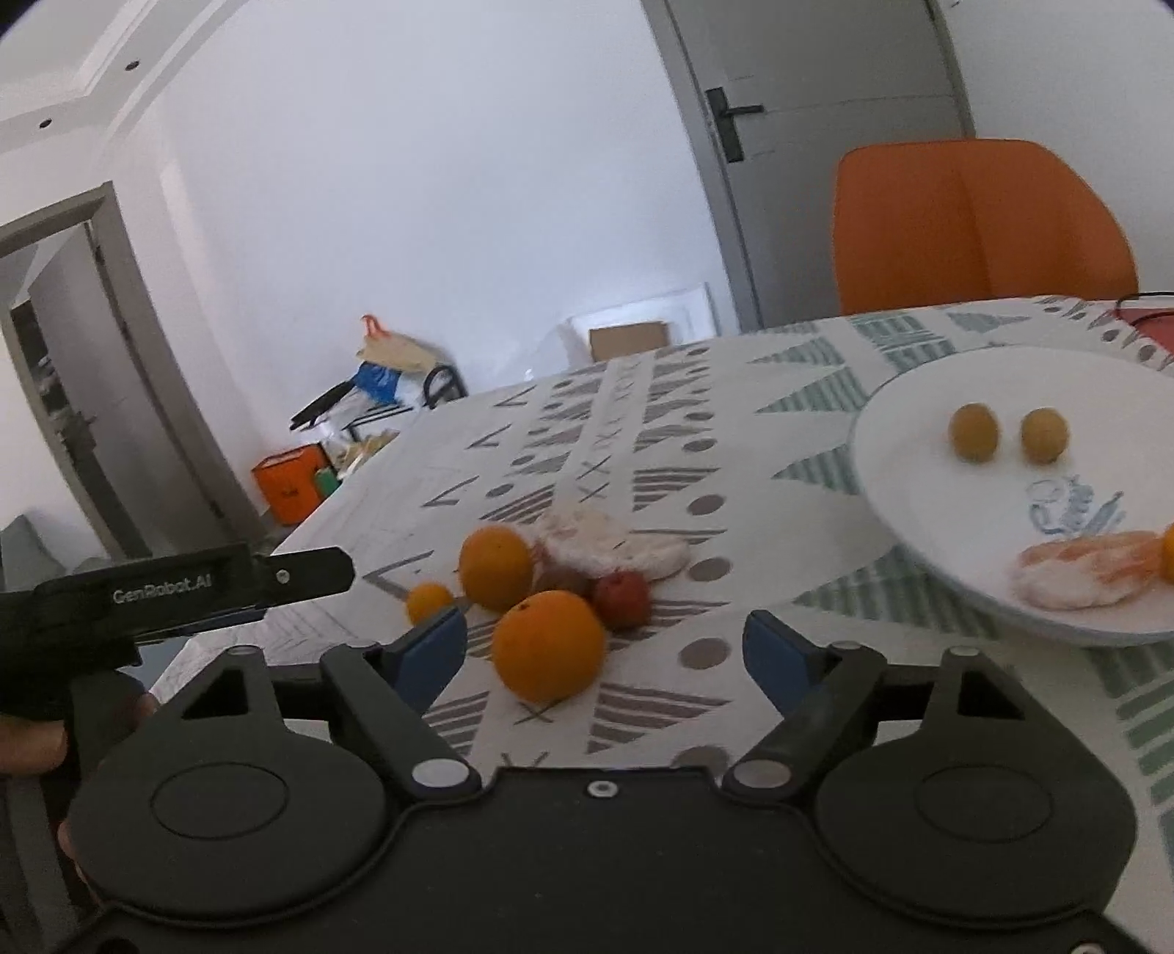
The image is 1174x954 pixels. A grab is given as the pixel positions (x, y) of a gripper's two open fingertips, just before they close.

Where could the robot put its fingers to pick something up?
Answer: [[466, 704], [647, 619]]

